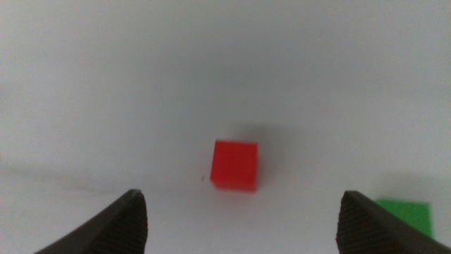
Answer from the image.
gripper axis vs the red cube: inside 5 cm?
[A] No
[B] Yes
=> [A]
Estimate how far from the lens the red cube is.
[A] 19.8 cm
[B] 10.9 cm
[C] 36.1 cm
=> [C]
